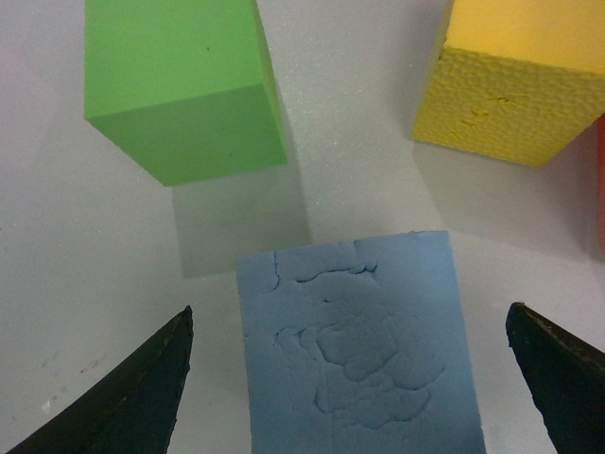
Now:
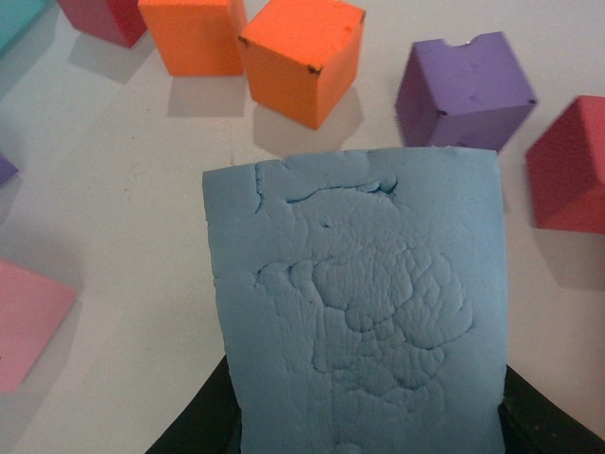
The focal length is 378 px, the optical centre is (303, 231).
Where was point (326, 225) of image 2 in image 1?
moved
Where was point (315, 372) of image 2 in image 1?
moved
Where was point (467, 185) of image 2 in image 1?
moved
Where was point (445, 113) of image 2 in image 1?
out of view
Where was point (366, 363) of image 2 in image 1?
moved
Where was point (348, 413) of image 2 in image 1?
moved
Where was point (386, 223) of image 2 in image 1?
moved
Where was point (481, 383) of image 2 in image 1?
on the gripper
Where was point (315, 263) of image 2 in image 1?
moved
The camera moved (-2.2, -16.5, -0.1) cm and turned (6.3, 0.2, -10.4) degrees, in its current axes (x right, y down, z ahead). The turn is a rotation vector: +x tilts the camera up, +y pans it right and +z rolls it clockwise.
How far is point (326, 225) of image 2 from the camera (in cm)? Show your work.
In image 1: it moved, so can't triangulate
Depth ≈ 7.0 cm
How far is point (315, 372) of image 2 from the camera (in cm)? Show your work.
In image 1: it moved, so can't triangulate
Depth ≈ 6.7 cm
